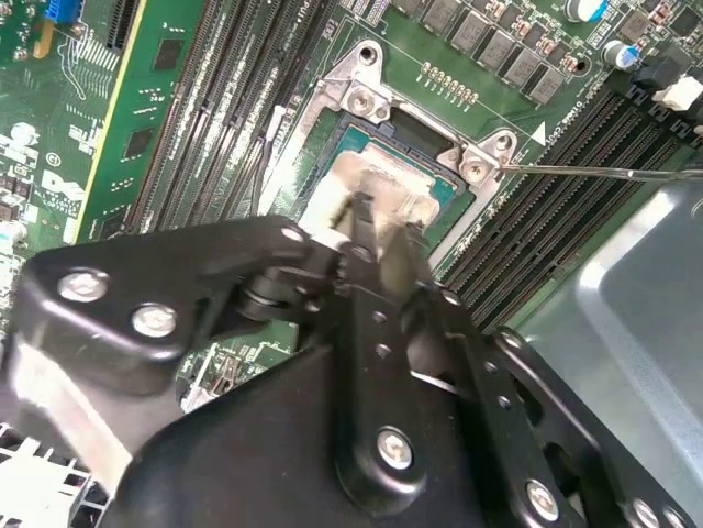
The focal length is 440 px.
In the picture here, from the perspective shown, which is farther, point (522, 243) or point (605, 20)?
point (522, 243)

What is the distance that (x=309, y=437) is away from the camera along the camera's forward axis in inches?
2.55

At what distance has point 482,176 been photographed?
6.00 inches

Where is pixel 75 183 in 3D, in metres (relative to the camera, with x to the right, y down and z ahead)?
(-0.104, -0.030, 0.164)

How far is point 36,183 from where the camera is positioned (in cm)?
16.4

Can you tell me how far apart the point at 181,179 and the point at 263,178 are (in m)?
0.030

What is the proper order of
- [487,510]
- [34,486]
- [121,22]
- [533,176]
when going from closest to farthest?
[487,510], [121,22], [533,176], [34,486]

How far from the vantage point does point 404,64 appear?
0.459 ft

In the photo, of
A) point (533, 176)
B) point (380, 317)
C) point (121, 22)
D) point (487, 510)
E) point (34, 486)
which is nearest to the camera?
point (487, 510)

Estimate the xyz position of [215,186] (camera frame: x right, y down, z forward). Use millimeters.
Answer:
(-50, -28, 162)

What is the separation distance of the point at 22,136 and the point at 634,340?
0.227 meters

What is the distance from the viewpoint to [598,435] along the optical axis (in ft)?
0.309

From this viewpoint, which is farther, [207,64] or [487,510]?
[207,64]

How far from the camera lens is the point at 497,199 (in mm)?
166

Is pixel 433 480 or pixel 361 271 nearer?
pixel 433 480

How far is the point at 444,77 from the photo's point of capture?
142 mm

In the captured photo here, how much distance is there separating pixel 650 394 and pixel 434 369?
85 millimetres

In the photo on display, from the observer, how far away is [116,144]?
0.127 meters

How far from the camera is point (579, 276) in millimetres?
181

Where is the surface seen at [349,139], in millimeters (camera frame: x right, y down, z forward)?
(0, -42, 148)

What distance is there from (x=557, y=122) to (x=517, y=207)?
3.2 cm

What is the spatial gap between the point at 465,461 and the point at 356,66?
4.64 inches
